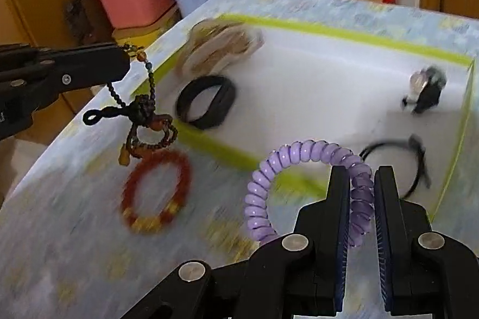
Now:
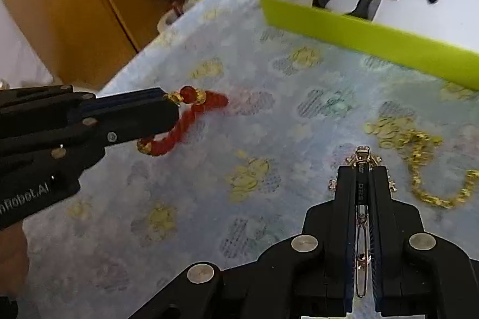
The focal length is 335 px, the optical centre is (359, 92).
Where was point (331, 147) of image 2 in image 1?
[176, 247]
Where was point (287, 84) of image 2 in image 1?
[151, 186]
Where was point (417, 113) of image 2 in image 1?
[246, 219]
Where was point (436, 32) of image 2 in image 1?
[280, 131]
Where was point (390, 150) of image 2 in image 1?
[219, 252]
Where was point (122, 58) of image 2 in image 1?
[62, 118]
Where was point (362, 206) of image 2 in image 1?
on the gripper
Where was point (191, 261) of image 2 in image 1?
out of view
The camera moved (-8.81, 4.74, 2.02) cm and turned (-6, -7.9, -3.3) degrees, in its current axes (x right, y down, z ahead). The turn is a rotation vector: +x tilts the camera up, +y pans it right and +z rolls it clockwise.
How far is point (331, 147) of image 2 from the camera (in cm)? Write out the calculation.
Match in image 1: (176, 247)
Lens distortion: too large to triangulate
Estimated depth ≈ 19.5 cm
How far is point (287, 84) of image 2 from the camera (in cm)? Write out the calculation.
Match in image 1: (151, 186)
Lens distortion: too large to triangulate
Estimated depth ≈ 23.3 cm
